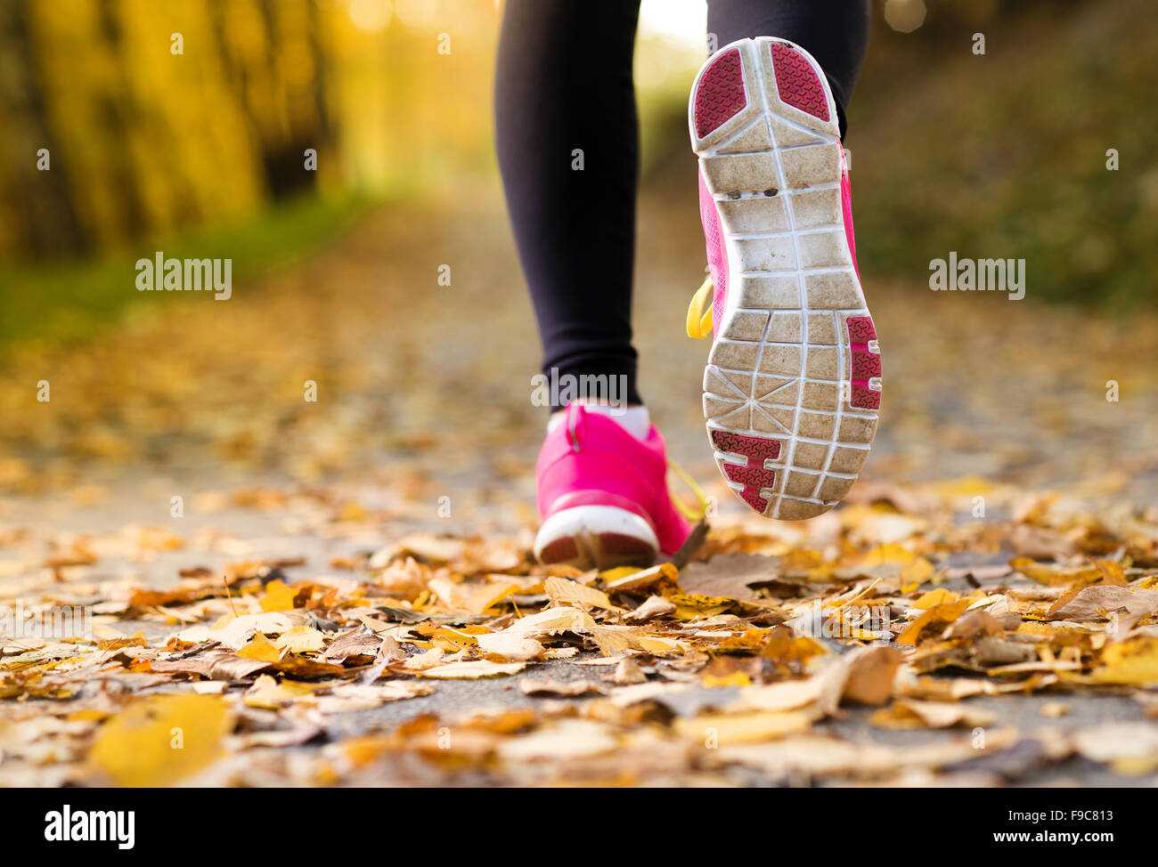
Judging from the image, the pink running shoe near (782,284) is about 24.9 cm long.
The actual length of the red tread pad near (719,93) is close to 4.8 cm.
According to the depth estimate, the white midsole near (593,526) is 91.7 cm from the camera.
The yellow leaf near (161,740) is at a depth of 65.8 cm.
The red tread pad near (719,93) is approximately 2.6 cm in width.
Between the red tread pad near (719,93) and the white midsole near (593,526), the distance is 25.7 cm.
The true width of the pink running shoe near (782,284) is 8.5 cm.
